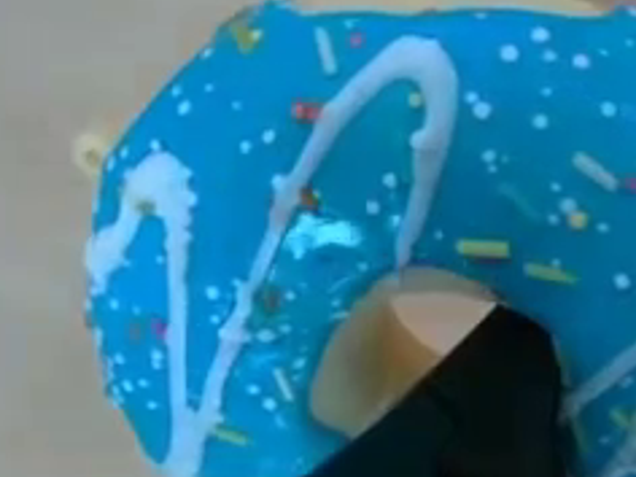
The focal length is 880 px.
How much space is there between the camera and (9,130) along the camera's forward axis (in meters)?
0.16

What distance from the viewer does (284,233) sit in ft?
0.28

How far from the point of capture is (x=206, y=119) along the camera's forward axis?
86mm

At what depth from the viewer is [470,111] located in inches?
2.96

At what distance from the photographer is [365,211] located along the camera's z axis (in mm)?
81

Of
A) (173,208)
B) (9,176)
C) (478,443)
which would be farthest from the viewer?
(9,176)

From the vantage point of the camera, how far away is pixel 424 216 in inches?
3.13

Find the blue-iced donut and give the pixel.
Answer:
(443, 324)

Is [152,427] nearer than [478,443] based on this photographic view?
No

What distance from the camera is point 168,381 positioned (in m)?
0.10

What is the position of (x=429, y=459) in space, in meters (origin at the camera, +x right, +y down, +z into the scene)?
(0.008, 0.016, 0.064)

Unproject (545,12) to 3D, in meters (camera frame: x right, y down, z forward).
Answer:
(0.021, -0.021, 0.077)

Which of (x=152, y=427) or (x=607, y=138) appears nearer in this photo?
(x=607, y=138)

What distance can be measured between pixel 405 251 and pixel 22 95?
0.10 meters

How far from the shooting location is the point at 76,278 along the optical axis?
0.567 ft

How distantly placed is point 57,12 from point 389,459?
4.49 inches
